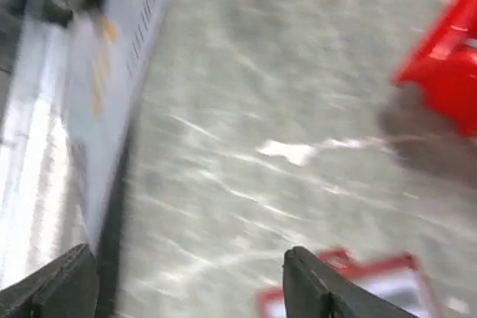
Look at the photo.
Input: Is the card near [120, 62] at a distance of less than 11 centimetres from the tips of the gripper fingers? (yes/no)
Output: Yes
